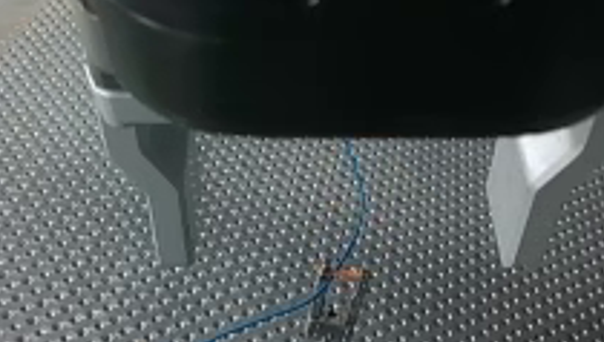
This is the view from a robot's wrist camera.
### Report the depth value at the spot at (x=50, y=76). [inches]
Maybe 37.2 in.

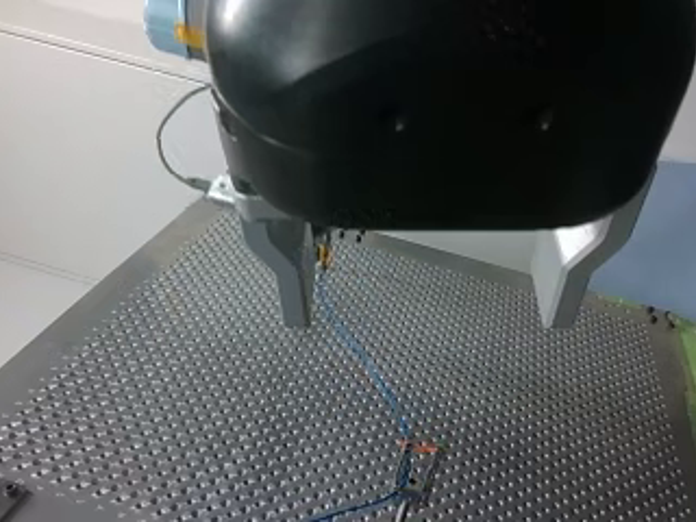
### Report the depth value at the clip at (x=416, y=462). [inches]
Maybe 27.1 in.

